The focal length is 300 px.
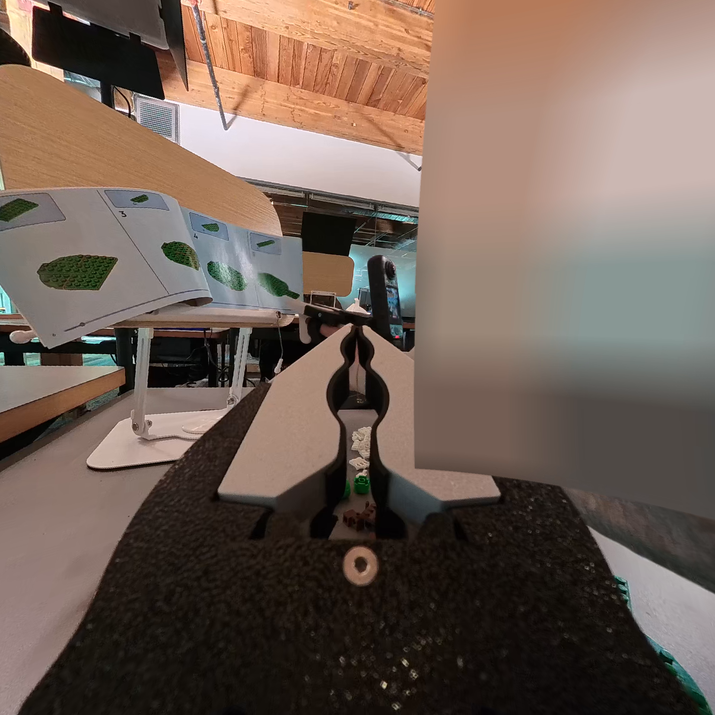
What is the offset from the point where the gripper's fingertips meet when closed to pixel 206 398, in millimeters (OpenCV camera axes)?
(-289, 93, 422)

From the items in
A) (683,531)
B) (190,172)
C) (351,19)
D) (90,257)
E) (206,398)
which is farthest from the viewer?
(351,19)

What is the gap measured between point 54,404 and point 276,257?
14.45 inches

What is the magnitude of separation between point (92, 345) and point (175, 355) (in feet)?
1.25

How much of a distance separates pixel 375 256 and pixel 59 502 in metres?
0.40

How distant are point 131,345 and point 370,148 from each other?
421.3cm

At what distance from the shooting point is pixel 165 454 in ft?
1.11

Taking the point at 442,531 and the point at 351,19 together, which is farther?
the point at 351,19

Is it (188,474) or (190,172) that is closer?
(188,474)

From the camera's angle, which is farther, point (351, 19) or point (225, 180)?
point (351, 19)

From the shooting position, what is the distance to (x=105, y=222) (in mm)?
287

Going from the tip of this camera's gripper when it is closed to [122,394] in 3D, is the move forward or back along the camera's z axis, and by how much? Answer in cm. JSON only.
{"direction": "forward", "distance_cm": 40.4}

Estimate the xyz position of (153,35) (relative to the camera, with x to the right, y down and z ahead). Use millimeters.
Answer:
(-343, -542, 504)

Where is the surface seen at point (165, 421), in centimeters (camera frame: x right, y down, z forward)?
(-27.5, 9.2, 43.0)

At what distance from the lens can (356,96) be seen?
3.52m

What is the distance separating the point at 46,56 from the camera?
0.48 m

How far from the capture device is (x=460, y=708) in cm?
3.7

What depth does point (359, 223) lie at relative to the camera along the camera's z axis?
4.20m

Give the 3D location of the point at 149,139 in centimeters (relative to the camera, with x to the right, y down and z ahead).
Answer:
(-24.2, -25.3, 34.8)

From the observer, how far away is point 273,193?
3.72 m

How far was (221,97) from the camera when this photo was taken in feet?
10.69

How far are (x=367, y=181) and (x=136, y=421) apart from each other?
427.3 cm

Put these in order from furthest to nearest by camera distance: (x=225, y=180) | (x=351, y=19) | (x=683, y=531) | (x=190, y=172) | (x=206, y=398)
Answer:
(x=351, y=19) → (x=206, y=398) → (x=225, y=180) → (x=190, y=172) → (x=683, y=531)

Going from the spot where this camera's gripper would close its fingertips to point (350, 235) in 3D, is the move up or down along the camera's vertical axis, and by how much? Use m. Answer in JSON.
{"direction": "up", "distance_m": 0.659}

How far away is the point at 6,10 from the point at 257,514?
3.59m

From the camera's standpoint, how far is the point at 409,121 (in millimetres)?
3831

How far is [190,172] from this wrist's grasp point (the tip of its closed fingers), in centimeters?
39.4
